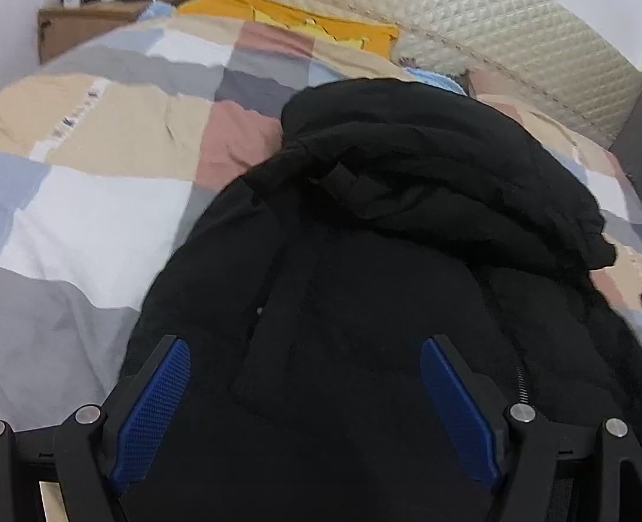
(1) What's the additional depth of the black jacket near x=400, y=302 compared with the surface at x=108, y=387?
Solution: 80 millimetres.
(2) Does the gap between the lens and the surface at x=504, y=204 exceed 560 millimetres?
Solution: No.
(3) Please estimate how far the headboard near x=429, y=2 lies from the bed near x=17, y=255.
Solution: 1251 millimetres.
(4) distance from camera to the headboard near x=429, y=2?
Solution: 920 millimetres.
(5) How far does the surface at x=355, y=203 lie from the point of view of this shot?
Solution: 332 millimetres.
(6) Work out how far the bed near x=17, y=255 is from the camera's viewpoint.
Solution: 241 millimetres.
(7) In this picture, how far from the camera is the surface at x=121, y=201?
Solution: 322 millimetres.
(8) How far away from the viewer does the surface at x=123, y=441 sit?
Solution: 65 millimetres.
